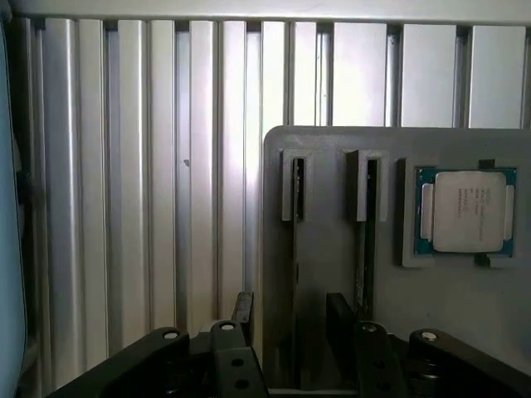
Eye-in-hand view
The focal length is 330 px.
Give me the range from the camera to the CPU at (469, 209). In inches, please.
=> 6.6 in
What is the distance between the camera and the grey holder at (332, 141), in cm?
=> 17.8 cm
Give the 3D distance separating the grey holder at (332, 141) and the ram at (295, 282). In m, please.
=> 0.080 m
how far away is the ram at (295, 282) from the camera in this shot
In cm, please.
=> 17.9 cm
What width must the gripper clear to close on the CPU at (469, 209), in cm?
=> 4.9 cm
